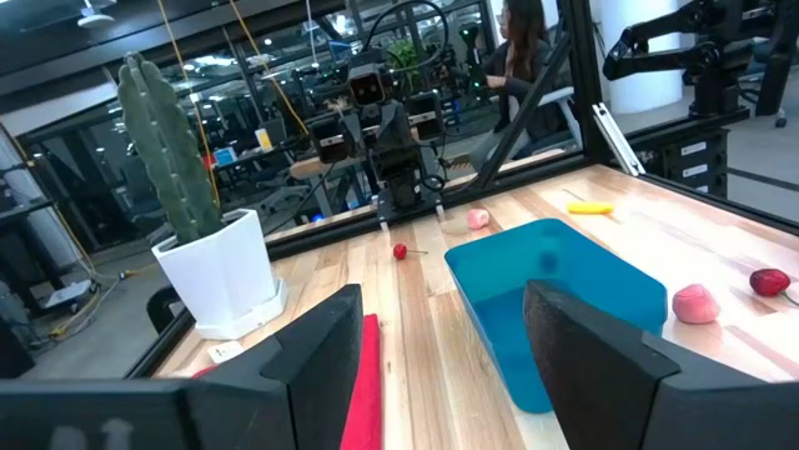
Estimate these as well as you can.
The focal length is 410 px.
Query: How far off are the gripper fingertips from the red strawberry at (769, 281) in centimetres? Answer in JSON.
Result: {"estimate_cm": 37.2}
